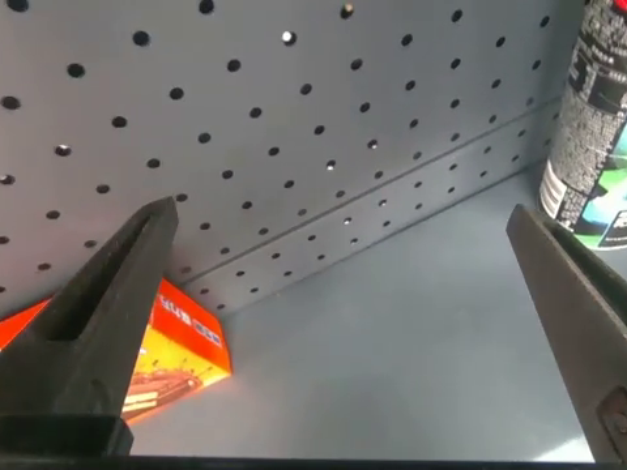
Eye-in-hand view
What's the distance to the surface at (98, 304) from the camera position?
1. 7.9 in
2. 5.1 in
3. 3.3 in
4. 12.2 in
3
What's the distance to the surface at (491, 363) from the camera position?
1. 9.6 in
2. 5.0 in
1
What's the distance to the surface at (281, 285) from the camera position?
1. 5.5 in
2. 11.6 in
2
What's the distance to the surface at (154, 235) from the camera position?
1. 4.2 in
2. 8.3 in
1
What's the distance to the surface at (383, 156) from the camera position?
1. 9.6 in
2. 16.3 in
1
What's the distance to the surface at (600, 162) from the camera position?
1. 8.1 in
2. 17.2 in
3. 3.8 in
1
